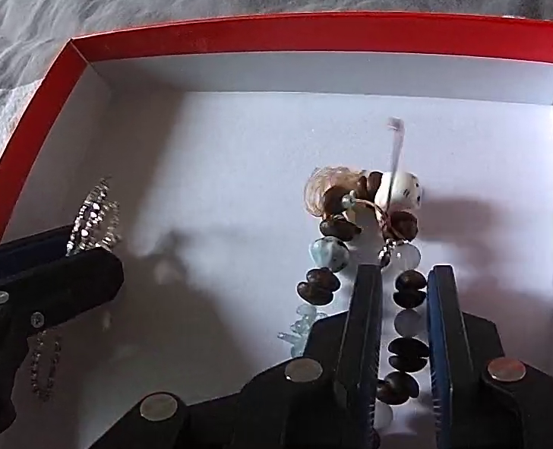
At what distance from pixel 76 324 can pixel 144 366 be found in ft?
0.119

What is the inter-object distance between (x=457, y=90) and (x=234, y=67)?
0.273ft

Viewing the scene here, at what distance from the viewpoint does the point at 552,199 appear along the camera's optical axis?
12.4 cm

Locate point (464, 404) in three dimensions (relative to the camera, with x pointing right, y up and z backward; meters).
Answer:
(0.030, -0.032, -0.071)

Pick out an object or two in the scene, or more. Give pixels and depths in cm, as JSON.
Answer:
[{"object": "red box", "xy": [316, 26], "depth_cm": 14.2}]

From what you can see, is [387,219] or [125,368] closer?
[387,219]

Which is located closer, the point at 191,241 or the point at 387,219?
the point at 387,219

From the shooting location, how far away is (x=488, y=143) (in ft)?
0.455

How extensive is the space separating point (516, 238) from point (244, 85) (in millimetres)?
115

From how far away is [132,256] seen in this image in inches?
6.65

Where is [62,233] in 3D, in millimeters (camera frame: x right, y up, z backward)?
(-78, -6, -157)

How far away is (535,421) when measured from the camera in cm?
6.0

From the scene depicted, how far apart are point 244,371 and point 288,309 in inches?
0.94

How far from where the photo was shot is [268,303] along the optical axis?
14.5 cm

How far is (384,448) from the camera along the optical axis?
11.7 cm

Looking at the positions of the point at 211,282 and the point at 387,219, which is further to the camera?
the point at 211,282

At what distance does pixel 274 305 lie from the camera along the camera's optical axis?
5.68 inches

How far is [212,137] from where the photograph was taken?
0.585ft
